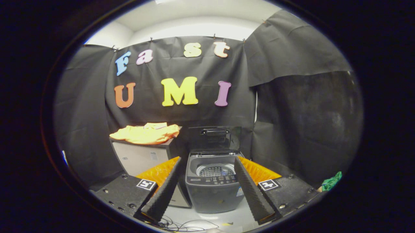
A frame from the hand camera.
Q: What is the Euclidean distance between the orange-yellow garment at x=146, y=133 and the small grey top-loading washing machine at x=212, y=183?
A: approx 45.3 cm
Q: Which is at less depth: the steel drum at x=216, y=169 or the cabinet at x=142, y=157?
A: The cabinet is nearer the lens.
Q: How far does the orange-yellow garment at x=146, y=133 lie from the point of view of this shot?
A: I'd estimate 46.4 cm.
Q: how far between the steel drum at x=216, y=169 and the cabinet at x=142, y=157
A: Just about 53.5 cm.
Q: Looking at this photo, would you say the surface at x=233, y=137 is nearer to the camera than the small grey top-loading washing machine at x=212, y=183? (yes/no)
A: no
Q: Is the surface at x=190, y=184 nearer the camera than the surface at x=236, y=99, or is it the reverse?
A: The surface at x=190, y=184 is the nearer one.
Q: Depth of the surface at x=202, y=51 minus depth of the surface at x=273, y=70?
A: The surface at x=202, y=51 is 35.3 cm farther back.
